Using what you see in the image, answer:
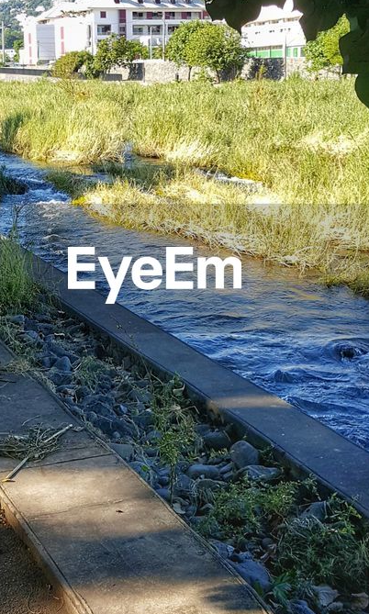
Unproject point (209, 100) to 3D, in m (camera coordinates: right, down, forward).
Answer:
(0.37, -3.02, 12.80)

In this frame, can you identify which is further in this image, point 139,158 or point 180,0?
point 180,0

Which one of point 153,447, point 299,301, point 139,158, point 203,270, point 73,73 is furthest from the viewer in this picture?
point 73,73

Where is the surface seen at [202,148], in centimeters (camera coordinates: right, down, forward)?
(22, -191, 1056)

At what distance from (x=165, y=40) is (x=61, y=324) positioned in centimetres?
1561

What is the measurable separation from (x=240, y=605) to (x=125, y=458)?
1133mm

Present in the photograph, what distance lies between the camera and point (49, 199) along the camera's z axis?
8993 millimetres

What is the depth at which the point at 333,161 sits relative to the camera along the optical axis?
871 centimetres

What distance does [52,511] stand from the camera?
211cm

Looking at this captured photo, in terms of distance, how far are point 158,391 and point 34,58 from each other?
13712 millimetres

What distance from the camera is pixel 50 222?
25.5 feet

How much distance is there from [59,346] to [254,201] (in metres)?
3.83

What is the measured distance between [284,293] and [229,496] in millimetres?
3028

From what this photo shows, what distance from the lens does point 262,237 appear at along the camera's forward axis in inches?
258

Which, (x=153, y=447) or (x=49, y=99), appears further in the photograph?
(x=49, y=99)

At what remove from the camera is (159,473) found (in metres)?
2.81

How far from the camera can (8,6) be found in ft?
24.3

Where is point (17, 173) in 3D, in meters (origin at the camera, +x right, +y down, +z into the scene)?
(-2.02, -1.61, 10.53)

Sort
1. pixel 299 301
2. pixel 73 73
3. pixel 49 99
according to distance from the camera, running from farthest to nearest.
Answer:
pixel 73 73 > pixel 49 99 > pixel 299 301

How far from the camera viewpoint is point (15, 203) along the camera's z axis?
8750 mm

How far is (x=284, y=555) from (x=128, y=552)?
0.63 metres

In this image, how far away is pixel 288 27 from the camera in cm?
1501
